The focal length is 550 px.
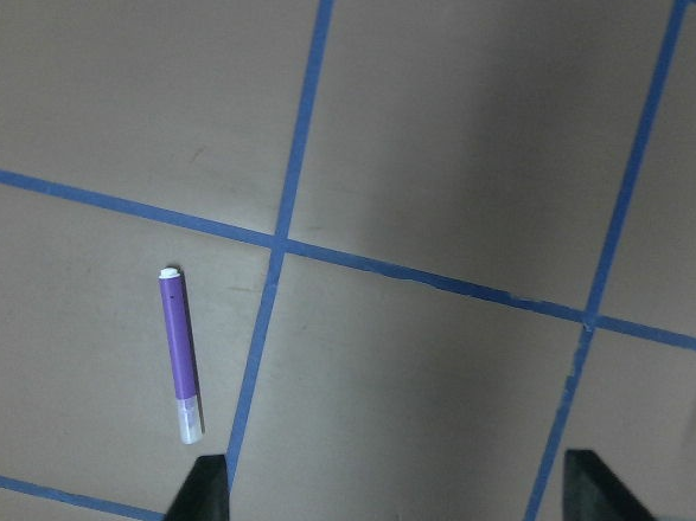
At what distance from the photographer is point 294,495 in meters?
0.436

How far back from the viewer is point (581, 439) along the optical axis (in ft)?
1.413

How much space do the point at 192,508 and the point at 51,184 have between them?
35.7 cm

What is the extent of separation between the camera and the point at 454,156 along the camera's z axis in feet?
1.315

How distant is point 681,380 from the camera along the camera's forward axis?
0.425 meters

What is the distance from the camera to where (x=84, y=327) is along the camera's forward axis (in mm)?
417

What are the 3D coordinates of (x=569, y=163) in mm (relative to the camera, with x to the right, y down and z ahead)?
(162, -71, 402)

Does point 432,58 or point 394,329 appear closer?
point 432,58

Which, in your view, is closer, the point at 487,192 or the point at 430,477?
the point at 487,192

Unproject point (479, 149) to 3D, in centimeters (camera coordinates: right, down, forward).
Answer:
(9.6, -8.0, 40.0)

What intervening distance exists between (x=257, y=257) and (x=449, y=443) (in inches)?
8.22

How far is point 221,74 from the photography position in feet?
1.288

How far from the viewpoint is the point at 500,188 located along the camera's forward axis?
0.404 m

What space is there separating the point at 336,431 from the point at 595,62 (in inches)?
13.17

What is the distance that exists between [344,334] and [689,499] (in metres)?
0.310

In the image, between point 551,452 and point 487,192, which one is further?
point 551,452

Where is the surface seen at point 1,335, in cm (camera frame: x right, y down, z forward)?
(-26.3, 5.7, 41.7)

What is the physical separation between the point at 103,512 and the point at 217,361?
158 millimetres

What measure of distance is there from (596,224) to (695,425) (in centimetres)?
18.2

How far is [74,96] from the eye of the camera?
0.394m

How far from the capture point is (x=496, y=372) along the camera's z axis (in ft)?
1.388
